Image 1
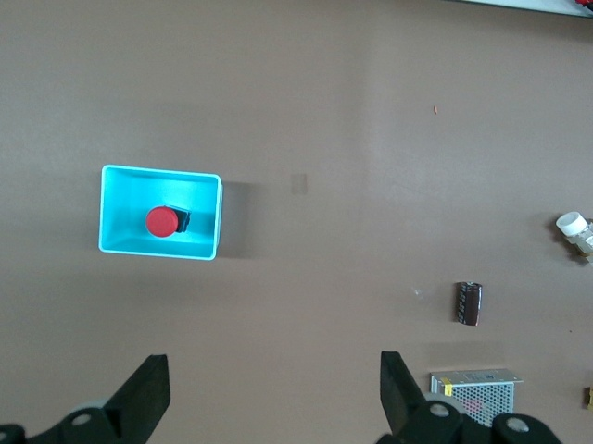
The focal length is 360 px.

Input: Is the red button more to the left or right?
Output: left
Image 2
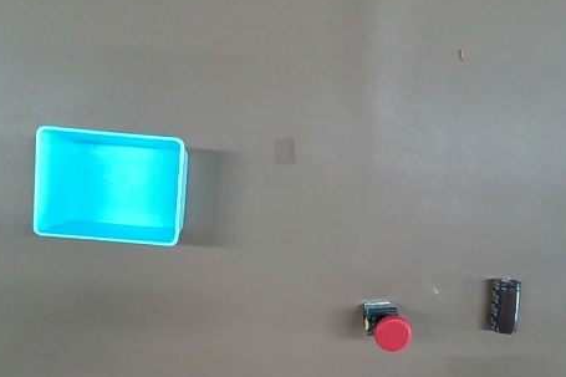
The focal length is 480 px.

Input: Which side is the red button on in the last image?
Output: right
